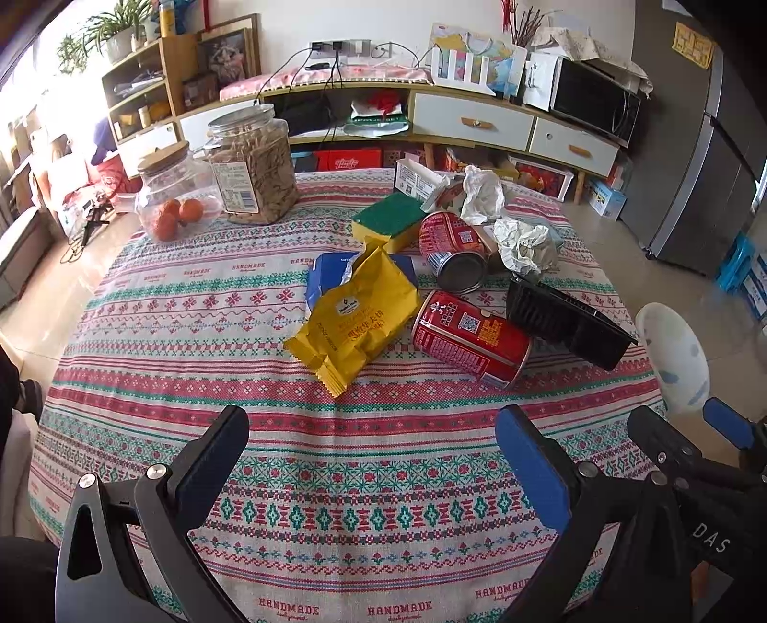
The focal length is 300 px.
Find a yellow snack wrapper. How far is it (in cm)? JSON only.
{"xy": [355, 317], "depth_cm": 24.2}
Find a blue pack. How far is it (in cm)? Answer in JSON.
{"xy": [336, 273], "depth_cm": 26.5}
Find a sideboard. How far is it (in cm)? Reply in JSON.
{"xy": [475, 120], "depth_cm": 84.9}
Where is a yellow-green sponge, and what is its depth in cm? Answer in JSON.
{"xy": [391, 218], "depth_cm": 31.4}
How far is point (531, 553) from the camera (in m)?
0.14
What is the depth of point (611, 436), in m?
0.19
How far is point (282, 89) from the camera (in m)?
0.76
